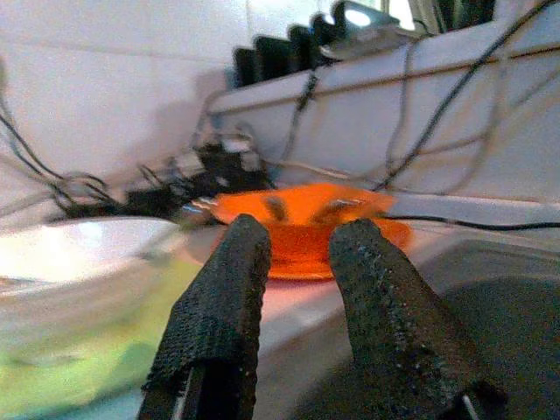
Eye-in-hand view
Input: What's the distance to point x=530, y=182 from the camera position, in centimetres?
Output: about 38.9 centimetres
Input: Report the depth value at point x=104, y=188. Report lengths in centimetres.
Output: about 69.7 centimetres
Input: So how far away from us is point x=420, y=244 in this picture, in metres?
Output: about 0.396 metres
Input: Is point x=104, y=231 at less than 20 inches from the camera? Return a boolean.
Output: true
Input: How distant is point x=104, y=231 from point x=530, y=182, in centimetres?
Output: about 44.3 centimetres
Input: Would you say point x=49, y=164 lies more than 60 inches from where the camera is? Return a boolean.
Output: false
